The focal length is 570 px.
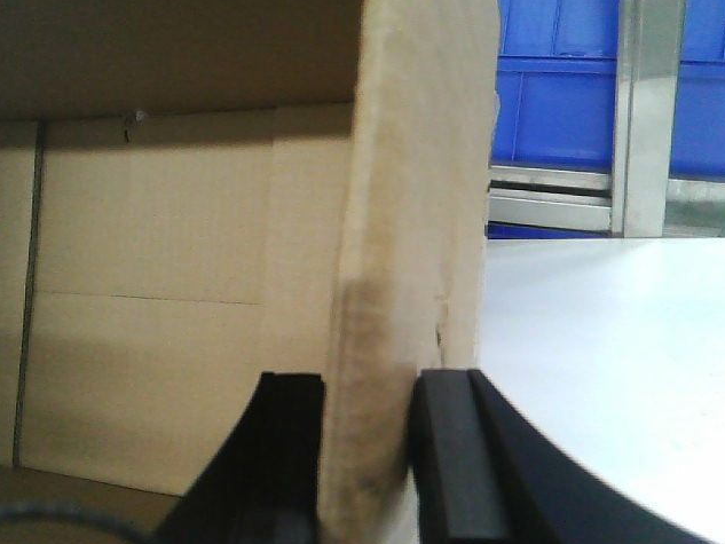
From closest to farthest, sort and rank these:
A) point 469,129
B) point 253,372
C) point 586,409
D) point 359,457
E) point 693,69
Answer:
1. point 359,457
2. point 469,129
3. point 253,372
4. point 586,409
5. point 693,69

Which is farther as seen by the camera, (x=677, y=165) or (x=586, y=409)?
(x=677, y=165)

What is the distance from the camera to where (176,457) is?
0.373 m

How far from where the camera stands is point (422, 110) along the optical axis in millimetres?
107

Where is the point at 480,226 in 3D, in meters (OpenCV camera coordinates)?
(0.046, -0.018, 0.220)

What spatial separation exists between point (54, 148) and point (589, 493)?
45.8cm

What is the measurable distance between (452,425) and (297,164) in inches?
11.54

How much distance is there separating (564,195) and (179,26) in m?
0.639

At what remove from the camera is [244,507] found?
7.9 cm

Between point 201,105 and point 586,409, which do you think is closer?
point 201,105

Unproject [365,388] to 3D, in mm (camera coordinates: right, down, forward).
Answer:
(1, 17, 84)

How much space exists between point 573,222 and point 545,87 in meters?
0.189

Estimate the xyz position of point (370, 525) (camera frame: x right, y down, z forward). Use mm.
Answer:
(1, 39, 89)

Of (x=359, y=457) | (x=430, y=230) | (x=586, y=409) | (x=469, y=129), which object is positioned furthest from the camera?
(x=586, y=409)

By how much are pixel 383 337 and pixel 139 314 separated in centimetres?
34.3

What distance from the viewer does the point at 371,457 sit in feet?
0.283

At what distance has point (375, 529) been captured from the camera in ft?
0.302

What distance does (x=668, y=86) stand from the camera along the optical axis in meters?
0.689

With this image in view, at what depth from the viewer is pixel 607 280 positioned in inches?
27.48

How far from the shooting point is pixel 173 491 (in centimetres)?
37.2

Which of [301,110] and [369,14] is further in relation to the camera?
[301,110]

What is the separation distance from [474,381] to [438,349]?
0.032m

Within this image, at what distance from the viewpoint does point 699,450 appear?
48.4cm
